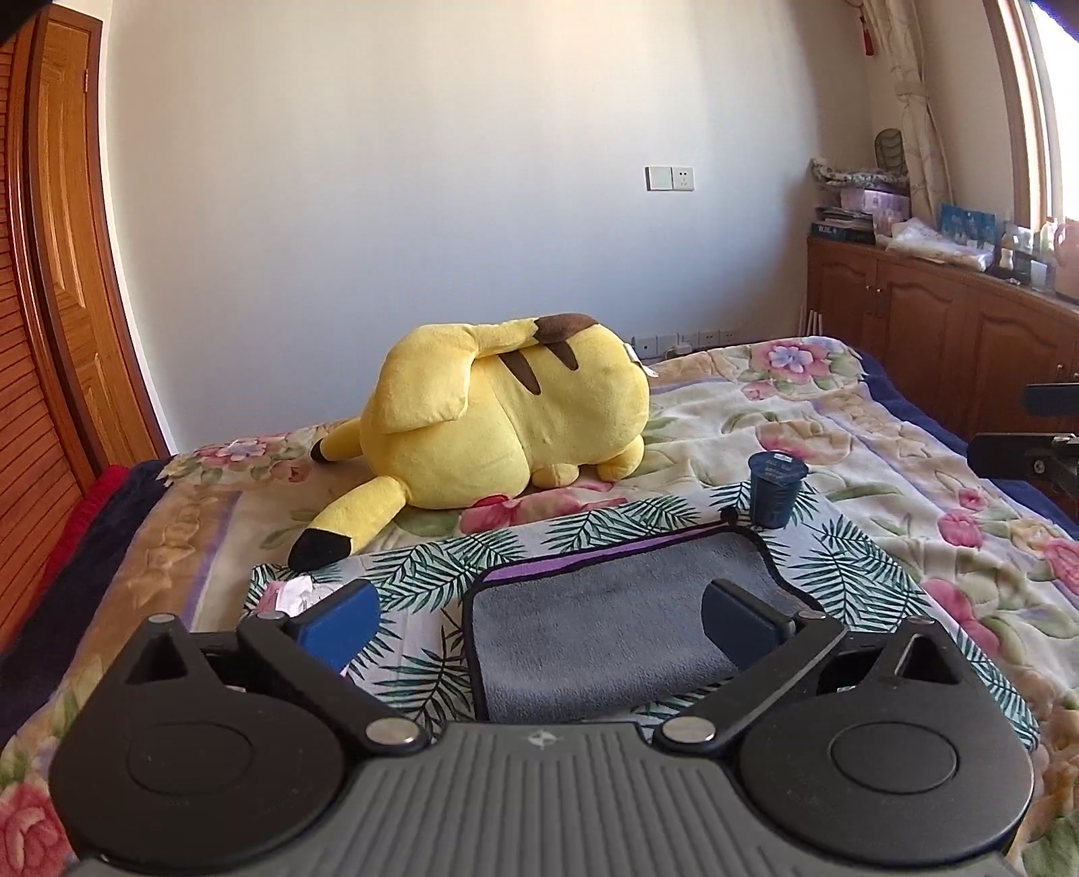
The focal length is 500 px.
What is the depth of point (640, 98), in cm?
127.8
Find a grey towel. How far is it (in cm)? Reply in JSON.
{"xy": [571, 637], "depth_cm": 39.8}
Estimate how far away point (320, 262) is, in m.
1.358
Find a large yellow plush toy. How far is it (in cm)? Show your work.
Position in the image: (473, 412)
Endpoints: (425, 325), (476, 500)
Apparent size = sqrt((476 - 425)^2 + (500 - 325)^2) = 182 px
Actual size ≈ 22.8 cm
Distance from the camera = focal length * actual size / apparent size = 500 * 22.8 / 182 = 62.6 cm
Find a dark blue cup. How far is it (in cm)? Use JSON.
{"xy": [777, 473], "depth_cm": 48.9}
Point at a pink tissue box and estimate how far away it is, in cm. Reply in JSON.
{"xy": [889, 208], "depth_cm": 124.9}
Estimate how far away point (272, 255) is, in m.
1.309
